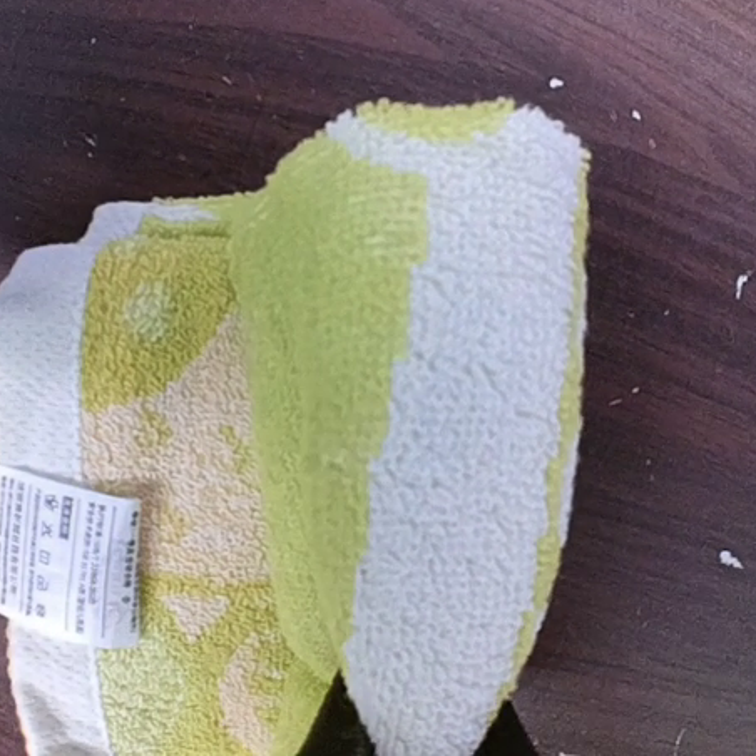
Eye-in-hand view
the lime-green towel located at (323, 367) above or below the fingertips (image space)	Above.
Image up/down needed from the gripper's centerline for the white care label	Up.
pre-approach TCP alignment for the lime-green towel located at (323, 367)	Left by 11 millimetres, up by 59 millimetres.
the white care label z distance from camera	83 millimetres.
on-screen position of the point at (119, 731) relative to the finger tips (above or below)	Below.
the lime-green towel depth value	65 millimetres.
